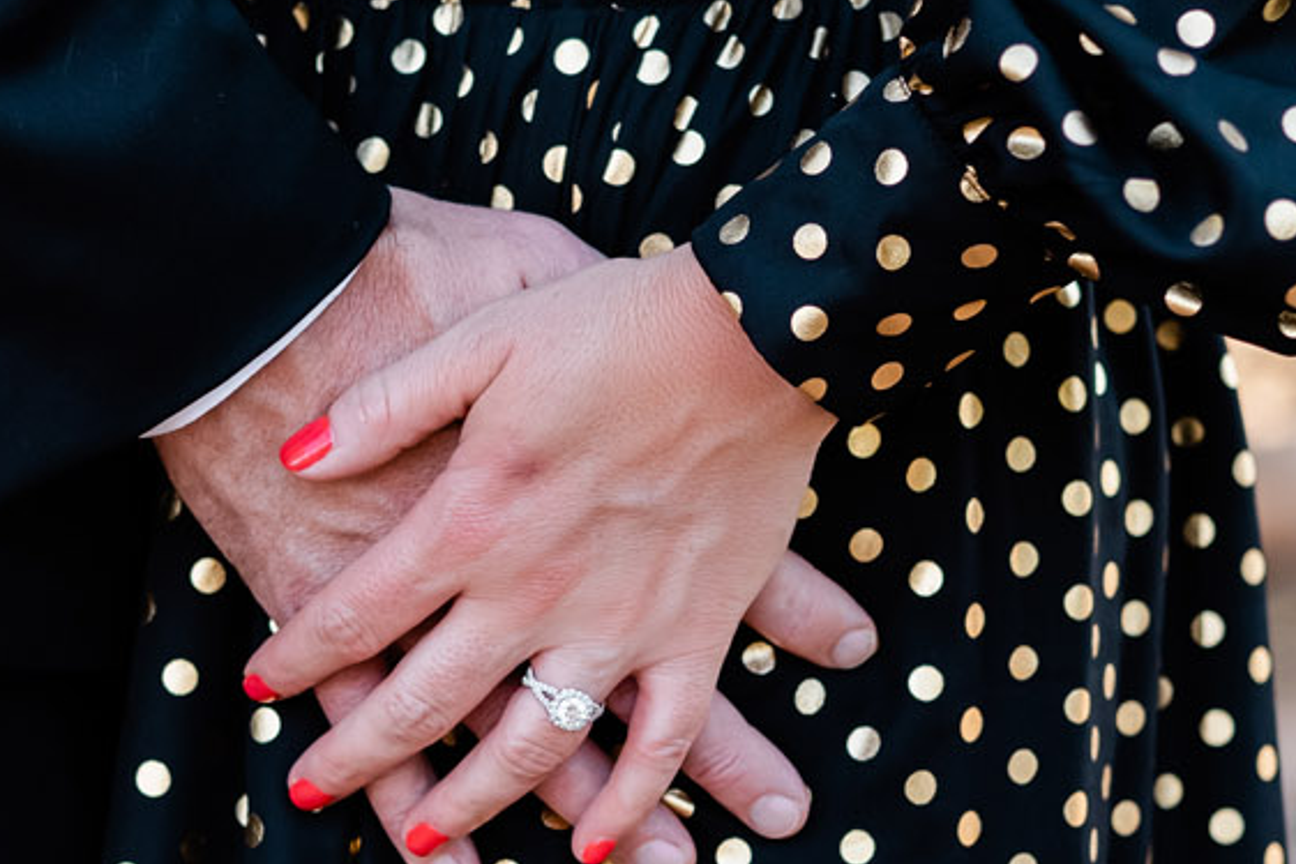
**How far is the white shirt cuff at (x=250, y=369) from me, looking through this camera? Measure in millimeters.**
1305 millimeters

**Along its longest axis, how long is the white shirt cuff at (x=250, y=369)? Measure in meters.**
0.069 meters

